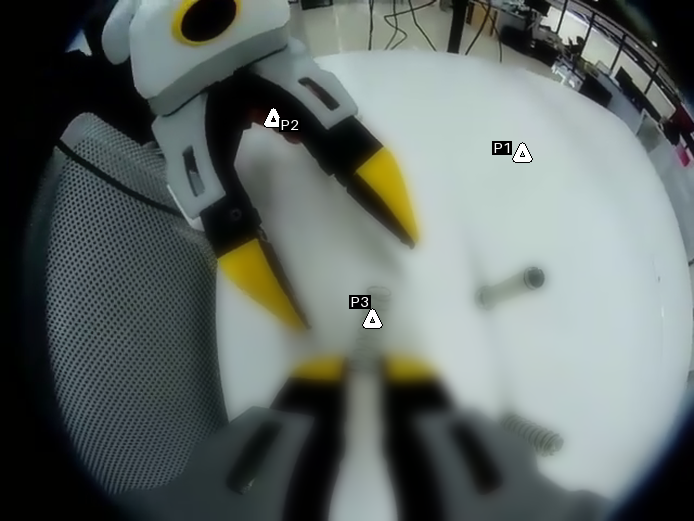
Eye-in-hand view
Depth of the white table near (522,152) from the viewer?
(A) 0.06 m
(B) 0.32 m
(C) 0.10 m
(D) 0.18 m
D
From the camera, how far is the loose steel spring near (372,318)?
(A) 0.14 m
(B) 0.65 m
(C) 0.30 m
A
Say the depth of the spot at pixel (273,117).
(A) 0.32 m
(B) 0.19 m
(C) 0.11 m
C
